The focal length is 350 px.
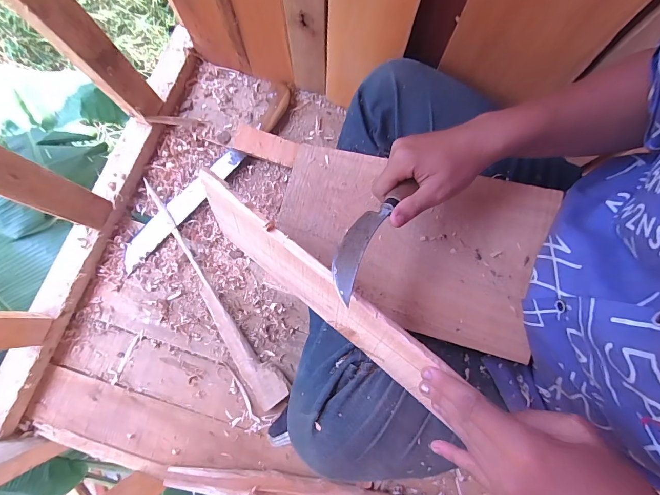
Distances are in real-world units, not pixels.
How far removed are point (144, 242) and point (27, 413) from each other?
0.323 metres

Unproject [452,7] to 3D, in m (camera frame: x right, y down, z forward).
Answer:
(0.153, -0.299, 0.435)

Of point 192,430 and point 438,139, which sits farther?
point 192,430

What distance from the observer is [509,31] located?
16.27 inches

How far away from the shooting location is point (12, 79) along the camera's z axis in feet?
4.025

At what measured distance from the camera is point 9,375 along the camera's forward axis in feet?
1.748

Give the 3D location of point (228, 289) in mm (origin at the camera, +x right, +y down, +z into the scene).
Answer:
(-177, 74, 604)

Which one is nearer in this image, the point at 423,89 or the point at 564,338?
the point at 564,338

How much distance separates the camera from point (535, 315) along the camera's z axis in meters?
0.344

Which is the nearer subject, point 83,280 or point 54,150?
point 83,280

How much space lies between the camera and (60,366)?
572mm

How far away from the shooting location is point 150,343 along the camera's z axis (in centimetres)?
58.6

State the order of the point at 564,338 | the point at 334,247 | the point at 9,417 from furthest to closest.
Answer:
the point at 9,417, the point at 334,247, the point at 564,338

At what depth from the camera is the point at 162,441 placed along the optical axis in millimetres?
554

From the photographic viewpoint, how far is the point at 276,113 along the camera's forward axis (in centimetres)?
63.6

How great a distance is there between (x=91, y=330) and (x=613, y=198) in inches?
29.44

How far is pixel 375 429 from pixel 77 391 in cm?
50.4

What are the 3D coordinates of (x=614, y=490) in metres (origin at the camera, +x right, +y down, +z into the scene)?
(0.169, 0.145, 0.204)

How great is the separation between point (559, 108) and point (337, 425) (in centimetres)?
37.6

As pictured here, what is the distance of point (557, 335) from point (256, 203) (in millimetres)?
495

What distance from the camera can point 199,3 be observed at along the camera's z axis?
0.533 m

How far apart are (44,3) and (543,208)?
0.611 meters

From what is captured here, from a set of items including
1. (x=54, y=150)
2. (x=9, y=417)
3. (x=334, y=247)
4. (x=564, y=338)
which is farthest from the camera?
(x=54, y=150)
